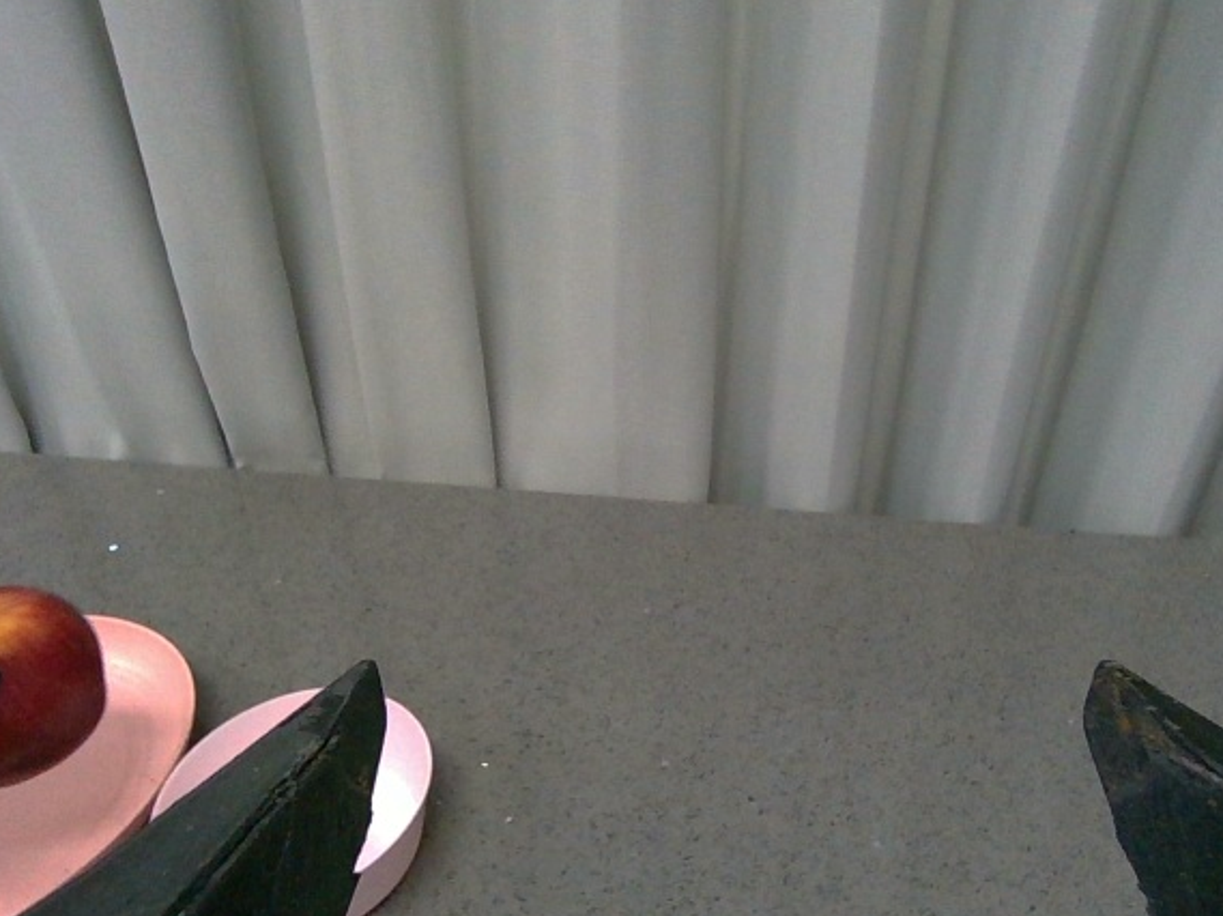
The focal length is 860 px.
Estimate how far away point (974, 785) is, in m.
0.454
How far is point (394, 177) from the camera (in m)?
0.570
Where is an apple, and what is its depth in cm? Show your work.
Location: (26, 682)
Edges: (32, 590), (32, 775)
Apparent span = 775 - 590 = 185 px
Actual span ~ 8.1 cm
Distance = focal length * actual span / apparent span = 860 * 8.1 / 185 = 37.7 cm
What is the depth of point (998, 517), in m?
0.695
